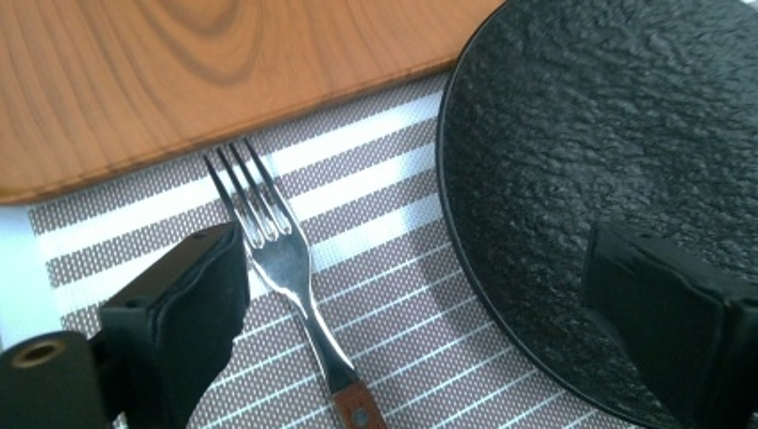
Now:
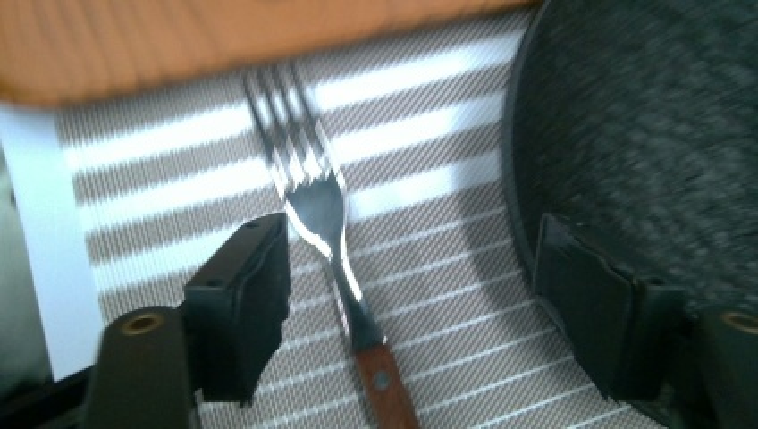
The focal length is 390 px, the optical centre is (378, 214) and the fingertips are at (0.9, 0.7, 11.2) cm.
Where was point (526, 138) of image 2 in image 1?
[459, 177]
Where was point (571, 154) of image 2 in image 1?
[501, 186]
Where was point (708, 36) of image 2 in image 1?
[596, 79]
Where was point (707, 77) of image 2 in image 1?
[600, 112]
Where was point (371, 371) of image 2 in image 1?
[350, 409]
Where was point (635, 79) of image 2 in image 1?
[543, 119]
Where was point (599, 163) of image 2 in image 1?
[527, 191]
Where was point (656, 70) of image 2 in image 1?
[558, 111]
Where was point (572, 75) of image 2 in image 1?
[491, 121]
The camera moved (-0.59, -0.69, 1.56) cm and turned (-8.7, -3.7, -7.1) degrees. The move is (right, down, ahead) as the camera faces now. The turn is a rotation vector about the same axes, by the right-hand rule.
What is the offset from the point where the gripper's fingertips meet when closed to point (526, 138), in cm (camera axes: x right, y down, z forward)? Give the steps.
In image 1: (459, 177)
Lens distortion: small
Without the rotation = (459, 177) rotated by (8.7, 3.7, 7.1) degrees = (496, 127)
Parallax in x = 496 - 526 = -30 px
Pixels from centre = 496 - 378 = 118 px
Depth = (focal length * move right - pixels from centre * move ahead) / parallax = (390 * (-0.59) - 118 * 1.56) / (-30) = (-230.1 - 184.08) / (-30) = -414.18 / (-30) = 13.8 cm
Right of the camera = (x - centre x) * depth / focal length = (526 - 378) * 13.8 / 390 = 5.2 cm
Down from the camera = (y - centre y) * depth / focal length = (138 - 214) * 13.8 / 390 = -2.7 cm
From the fingertips = (right, down, depth) - fingertips = (5.2, -2.7, 13.8) - (0.9, 0.7, 11.2) = (4.3, -3.4, 2.6) cm
Would closing now pinch that exact spot? no
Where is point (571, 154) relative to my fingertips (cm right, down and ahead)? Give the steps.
In image 1: (501, 186)
Lens distortion: small
Without the rotation = (501, 186) rotated by (8.7, 3.7, 7.1) degrees = (539, 142)
Parallax in x = 539 - 571 = -32 px
Pixels from centre = 539 - 378 = 161 px
Depth = (focal length * move right - pixels from centre * move ahead) / parallax = (390 * (-0.59) - 161 * 1.56) / (-32) = (-230.1 - 251.16) / (-32) = -481.26 / (-32) = 15.0 cm
Right of the camera = (x - centre x) * depth / focal length = (571 - 378) * 15.0 / 390 = 7.4 cm
Down from the camera = (y - centre y) * depth / focal length = (154 - 214) * 15.0 / 390 = -2.3 cm
From the fingertips = (right, down, depth) - fingertips = (7.4, -2.3, 15.0) - (0.9, 0.7, 11.2) = (6.5, -3.0, 3.8) cm
Would closing now pinch that exact spot? no
